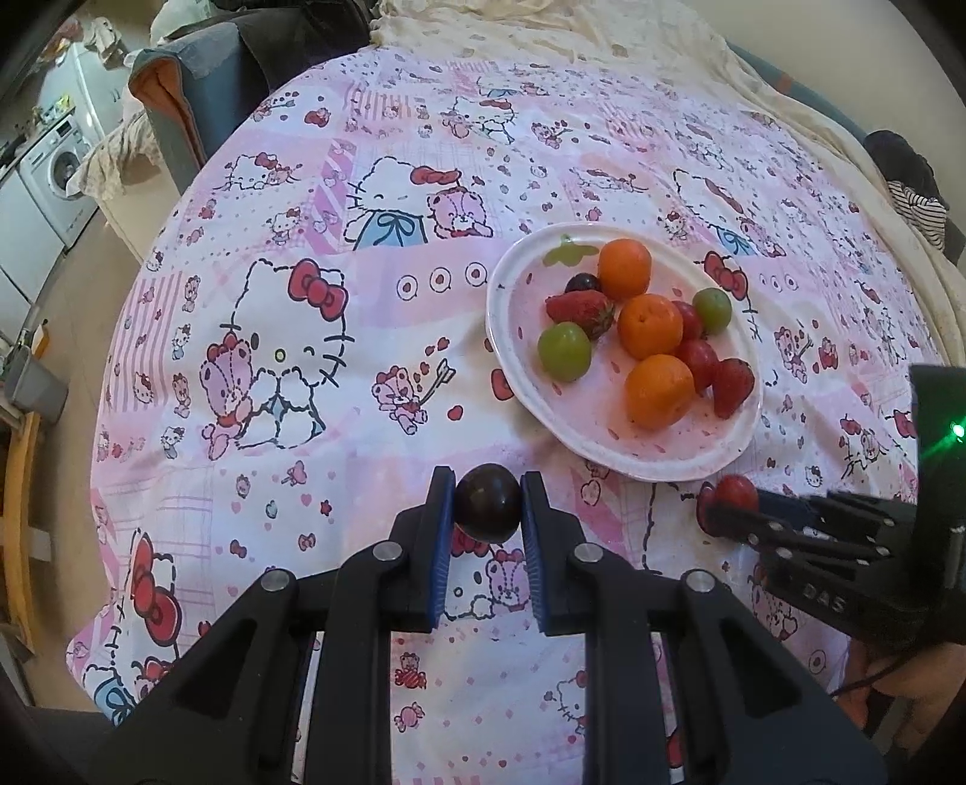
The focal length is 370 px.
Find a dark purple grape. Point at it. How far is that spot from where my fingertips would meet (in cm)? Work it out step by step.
Where the fingertips would meet: at (484, 484), depth ≈ 13.1 cm
Dark purple grape: at (486, 511), depth ≈ 10.6 cm
Ahead = object depth − fingertip depth = 10.6 − 13.1 = -2.5 cm
Right of the fingertips ≈ 0.0 cm
Down from the fingertips ≈ 0.2 cm
Total distance = √(ahead² + right² + down²) = √((-2.5)² + 0.0² + 0.2²) = 2.5 cm
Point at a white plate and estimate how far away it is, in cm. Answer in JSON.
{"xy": [600, 422], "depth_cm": 20.6}
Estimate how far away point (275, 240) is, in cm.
21.3
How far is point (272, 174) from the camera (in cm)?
24.0
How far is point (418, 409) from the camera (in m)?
0.200
